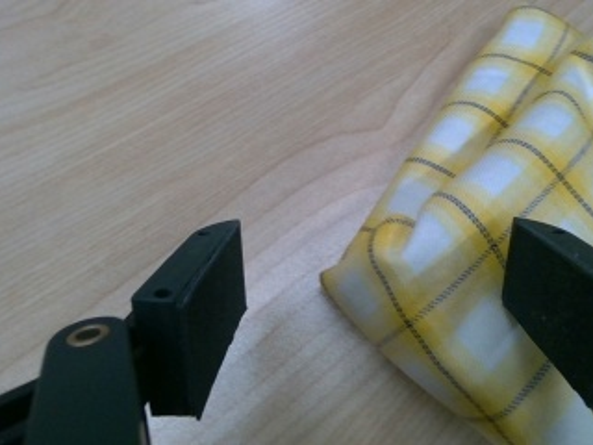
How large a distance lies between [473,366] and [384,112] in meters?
0.106

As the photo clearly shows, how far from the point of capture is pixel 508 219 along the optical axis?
4.00 inches

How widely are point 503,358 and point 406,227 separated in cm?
4.2

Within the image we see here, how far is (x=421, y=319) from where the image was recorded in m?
0.105

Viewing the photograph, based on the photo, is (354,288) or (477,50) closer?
(354,288)

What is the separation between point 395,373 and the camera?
0.127m

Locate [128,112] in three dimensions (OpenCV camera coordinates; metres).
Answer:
(-0.069, -0.045, 0.172)

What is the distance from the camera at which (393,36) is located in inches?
7.16

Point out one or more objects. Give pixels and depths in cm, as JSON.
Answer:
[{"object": "cloth", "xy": [571, 139], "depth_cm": 11.2}]

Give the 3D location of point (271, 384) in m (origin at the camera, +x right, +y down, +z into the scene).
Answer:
(-0.008, 0.051, 0.128)

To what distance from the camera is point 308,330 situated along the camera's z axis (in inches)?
5.26

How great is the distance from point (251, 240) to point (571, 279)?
10.3 cm

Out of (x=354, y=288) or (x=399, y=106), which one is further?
(x=399, y=106)

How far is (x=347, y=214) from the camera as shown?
149 mm

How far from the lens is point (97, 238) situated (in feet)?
0.495

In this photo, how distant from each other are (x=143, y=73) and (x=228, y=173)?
64 mm

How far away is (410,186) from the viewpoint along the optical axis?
12.7cm

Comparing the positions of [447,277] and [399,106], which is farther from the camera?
[399,106]
